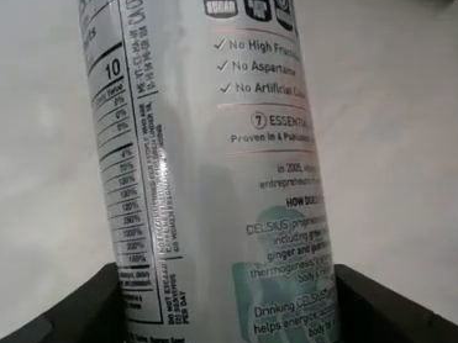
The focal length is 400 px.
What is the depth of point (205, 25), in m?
0.076
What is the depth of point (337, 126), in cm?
16.9
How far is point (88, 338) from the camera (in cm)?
6.9
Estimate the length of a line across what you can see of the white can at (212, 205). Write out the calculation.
Physical span ≈ 4.6 cm
Edge pixels: (108, 220), (321, 191)
Span in the image = √((321 − 108)² + (220 − 191)²) = 215 px
